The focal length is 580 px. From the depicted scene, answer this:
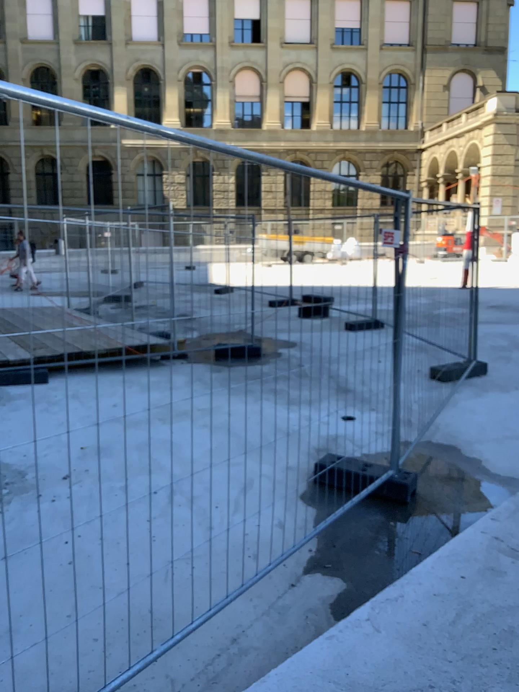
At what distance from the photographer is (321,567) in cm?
305

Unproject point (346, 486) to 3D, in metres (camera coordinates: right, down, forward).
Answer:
(0.58, 0.97, 3.94)

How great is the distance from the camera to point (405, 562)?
3107 millimetres

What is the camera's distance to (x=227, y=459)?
450 centimetres

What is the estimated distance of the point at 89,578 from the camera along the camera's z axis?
2.90 m

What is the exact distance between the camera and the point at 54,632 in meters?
2.51

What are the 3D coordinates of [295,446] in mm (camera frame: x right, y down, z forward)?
(280, 840, 4797)

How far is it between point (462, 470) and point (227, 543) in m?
1.97

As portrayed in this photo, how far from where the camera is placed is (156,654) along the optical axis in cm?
236

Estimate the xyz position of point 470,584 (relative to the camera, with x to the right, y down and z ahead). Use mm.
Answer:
(951, 1088, 2641)

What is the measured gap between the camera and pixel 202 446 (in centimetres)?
481

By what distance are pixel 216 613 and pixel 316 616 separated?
0.46 m

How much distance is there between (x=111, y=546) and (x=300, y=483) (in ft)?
4.56

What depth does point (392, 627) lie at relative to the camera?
231 centimetres

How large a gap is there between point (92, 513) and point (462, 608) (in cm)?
223

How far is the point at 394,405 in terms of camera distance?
3.63 metres
